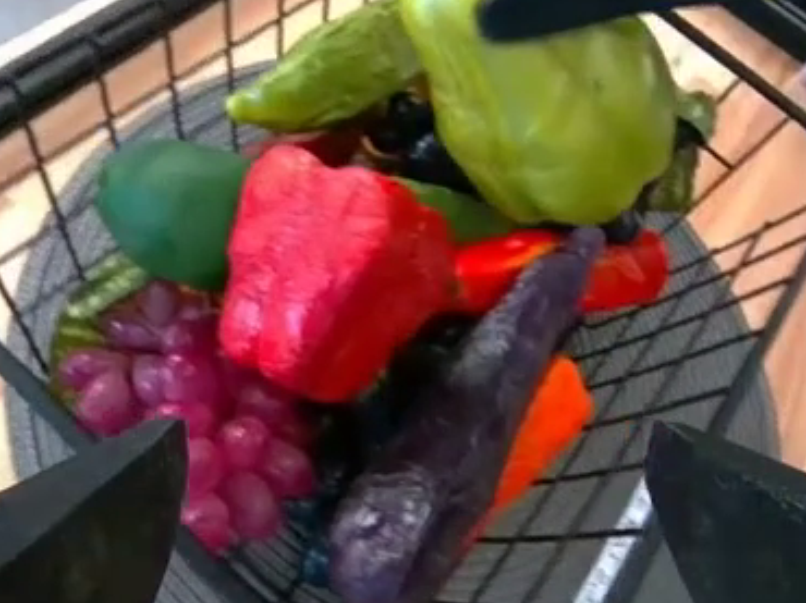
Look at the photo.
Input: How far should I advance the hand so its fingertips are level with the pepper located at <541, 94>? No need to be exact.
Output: It's 146mm.
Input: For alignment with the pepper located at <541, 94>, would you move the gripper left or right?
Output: That's right.
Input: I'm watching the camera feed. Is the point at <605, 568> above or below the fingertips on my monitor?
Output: In the picture, the point at <605, 568> is below the fingertips.
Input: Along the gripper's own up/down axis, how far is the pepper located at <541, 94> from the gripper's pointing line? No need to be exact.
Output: 49mm up relative to the gripper axis.
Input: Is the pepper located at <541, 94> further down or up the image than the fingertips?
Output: In the image, the pepper located at <541, 94> appears further up.
